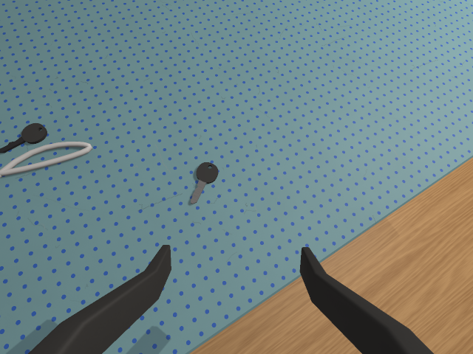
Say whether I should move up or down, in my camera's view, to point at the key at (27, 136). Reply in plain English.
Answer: Move up in the image.
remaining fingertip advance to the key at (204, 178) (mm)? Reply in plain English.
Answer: Something like 109mm.
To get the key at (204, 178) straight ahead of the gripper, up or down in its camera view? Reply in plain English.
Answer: Move the hand up.
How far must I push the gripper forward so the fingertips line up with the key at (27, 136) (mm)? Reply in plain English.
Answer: Estimated 119mm.
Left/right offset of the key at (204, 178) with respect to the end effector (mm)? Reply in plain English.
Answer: Maybe 32mm to the left.
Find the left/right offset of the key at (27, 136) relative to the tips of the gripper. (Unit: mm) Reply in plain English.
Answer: Should be 205mm to the left.
